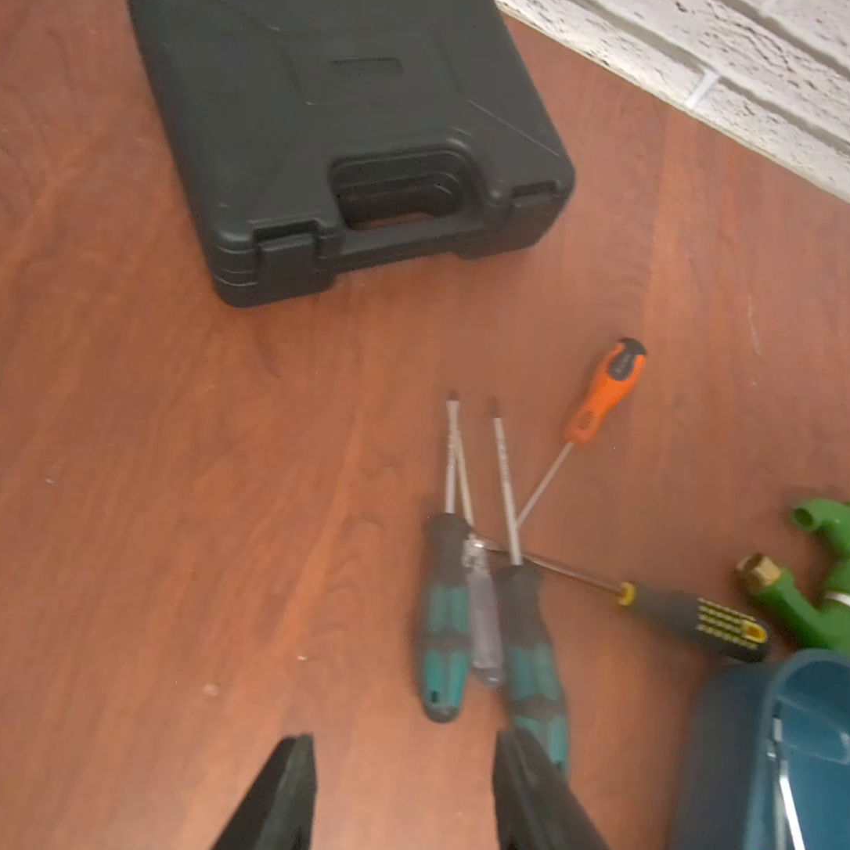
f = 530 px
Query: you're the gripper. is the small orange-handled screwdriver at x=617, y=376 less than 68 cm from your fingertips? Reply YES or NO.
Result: YES
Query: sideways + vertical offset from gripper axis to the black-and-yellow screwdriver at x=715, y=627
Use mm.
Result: 186 right; 150 down
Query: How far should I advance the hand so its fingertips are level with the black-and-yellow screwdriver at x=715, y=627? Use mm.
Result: 178
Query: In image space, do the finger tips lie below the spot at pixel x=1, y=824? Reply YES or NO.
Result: NO
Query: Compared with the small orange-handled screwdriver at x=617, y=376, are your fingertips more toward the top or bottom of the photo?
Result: bottom
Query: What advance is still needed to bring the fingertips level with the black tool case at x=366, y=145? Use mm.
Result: 285
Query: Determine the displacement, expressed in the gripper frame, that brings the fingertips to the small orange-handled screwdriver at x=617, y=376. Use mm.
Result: 140 right; 34 down; 276 forward
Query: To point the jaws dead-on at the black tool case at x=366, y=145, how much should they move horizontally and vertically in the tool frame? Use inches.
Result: 1 left; 4 up
